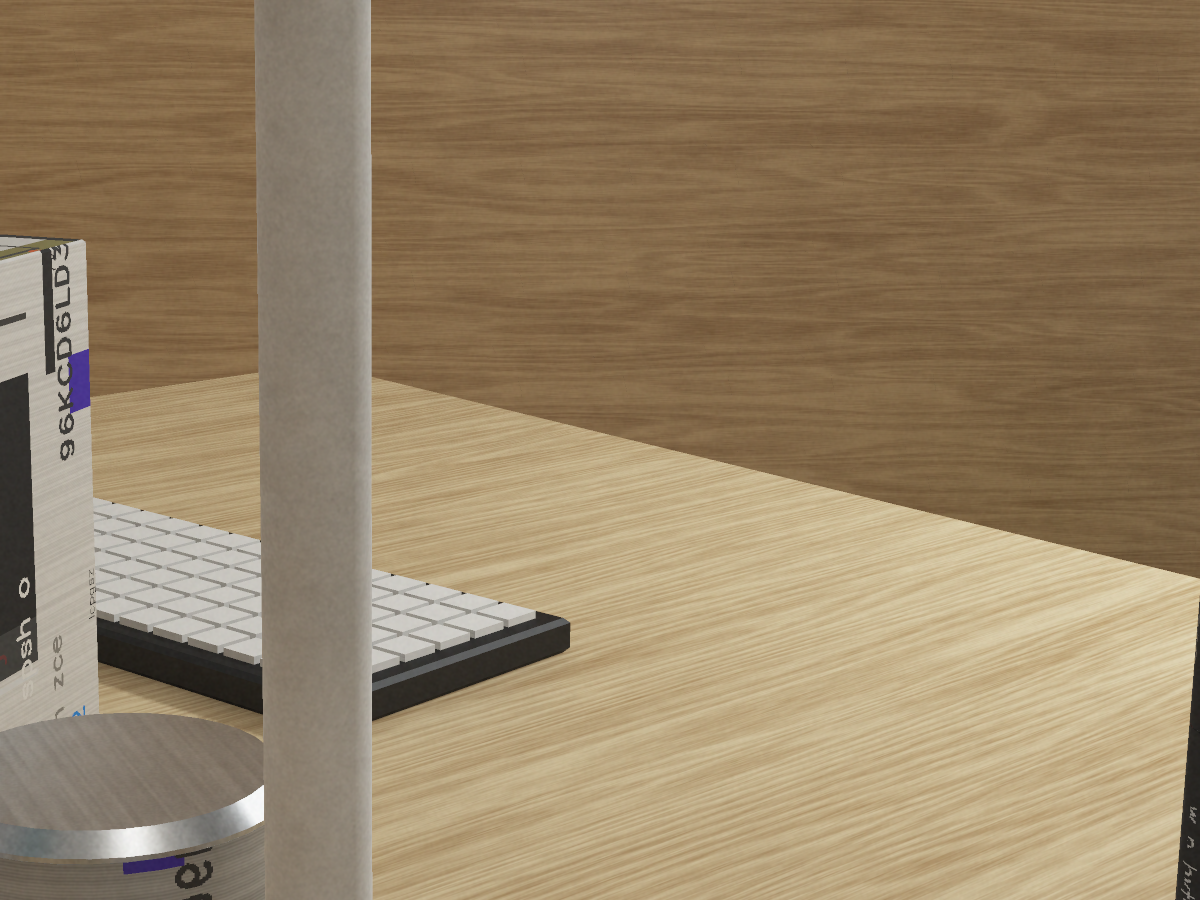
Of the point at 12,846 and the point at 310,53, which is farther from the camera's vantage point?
the point at 12,846

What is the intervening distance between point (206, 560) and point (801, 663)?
0.249m

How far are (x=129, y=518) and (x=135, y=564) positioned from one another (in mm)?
74

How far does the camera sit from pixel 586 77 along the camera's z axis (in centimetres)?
330.3

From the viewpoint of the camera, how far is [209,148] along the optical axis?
3.259m

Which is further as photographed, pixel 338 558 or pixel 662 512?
pixel 662 512

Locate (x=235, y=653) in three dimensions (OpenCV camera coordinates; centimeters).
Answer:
(-13.1, 7.3, 84.5)

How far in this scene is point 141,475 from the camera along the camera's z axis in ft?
3.841

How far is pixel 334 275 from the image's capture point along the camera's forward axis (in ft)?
0.987

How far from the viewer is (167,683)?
85.9 centimetres

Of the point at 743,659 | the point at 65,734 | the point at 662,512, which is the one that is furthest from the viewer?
the point at 662,512

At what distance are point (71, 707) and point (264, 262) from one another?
435 millimetres

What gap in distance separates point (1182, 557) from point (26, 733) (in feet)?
10.686

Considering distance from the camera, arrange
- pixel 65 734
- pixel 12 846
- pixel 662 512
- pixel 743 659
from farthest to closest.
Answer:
pixel 662 512
pixel 743 659
pixel 65 734
pixel 12 846

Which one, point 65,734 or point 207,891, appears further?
point 65,734

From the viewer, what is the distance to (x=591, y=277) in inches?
132.62

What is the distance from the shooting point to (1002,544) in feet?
3.528

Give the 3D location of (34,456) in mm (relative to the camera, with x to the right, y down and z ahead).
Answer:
(-162, 2, 675)

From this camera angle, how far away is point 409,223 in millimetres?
3318

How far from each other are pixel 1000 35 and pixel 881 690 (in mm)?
2630

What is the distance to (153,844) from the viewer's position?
439 mm

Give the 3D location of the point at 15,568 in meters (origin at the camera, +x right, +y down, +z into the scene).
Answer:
(-0.167, 0.034, 0.670)

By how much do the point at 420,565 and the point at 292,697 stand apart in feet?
2.327
